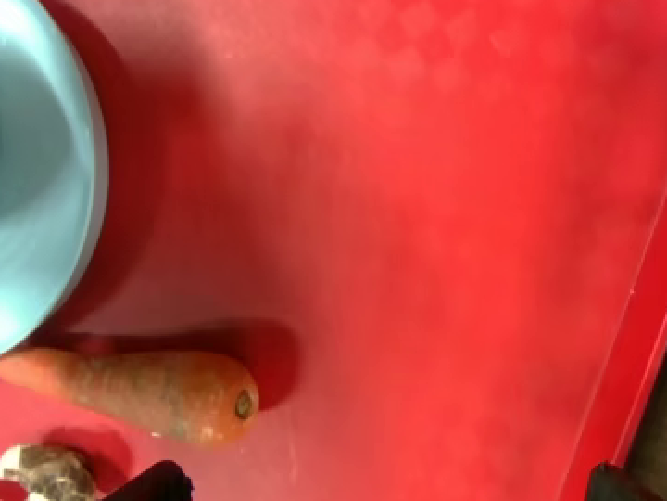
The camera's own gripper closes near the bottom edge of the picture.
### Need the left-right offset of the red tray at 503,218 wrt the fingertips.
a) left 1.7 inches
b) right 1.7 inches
b) right 1.7 inches

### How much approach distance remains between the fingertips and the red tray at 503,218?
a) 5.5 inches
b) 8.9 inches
a) 5.5 inches

